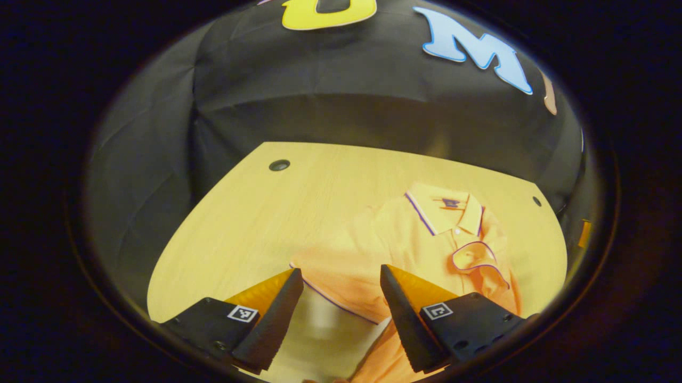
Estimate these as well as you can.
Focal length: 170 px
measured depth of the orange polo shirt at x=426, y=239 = 25cm
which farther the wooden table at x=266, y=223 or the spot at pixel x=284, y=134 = the spot at pixel x=284, y=134
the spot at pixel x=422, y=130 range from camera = 42cm
